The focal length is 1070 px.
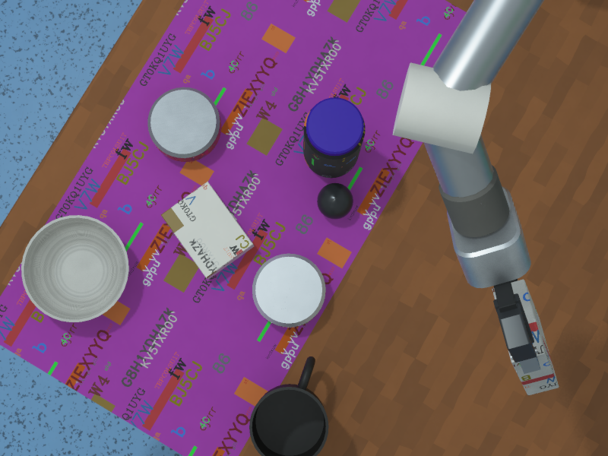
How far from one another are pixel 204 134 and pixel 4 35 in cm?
101.5

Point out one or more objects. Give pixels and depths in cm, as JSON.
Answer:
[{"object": "can", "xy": [289, 290], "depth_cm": 123.8}, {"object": "box", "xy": [207, 230], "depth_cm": 125.3}]

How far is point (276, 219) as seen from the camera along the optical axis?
50.50 inches

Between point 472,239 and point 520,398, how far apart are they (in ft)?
1.576

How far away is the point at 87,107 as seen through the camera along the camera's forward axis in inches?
51.08

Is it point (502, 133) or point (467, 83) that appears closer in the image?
point (467, 83)

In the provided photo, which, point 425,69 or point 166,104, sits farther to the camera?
point 166,104

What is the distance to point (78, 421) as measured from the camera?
2032mm

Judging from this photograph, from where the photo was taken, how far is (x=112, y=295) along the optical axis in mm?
1251

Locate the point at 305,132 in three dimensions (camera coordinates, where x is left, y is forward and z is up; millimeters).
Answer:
(-2, 1158, 103)

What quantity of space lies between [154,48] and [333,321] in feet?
1.296

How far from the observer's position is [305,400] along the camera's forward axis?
125.5 cm

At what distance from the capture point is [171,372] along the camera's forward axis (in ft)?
4.140

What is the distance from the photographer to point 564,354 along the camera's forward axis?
4.155 feet

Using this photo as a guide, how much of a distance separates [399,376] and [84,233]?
40.7 cm

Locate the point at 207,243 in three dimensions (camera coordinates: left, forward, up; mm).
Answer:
(112, 1252, -18)

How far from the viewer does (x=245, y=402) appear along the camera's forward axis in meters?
1.258

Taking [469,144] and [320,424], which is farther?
[320,424]
